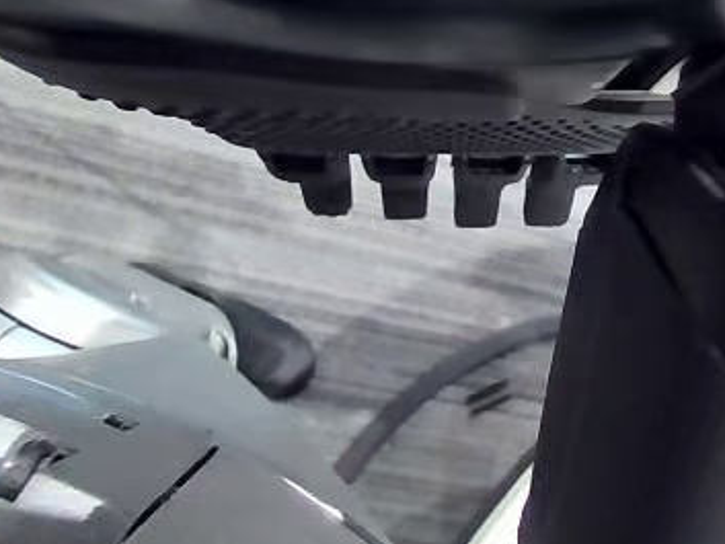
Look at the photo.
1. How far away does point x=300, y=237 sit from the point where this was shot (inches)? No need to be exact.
approx. 24 inches
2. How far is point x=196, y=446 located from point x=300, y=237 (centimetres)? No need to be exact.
approx. 46 centimetres
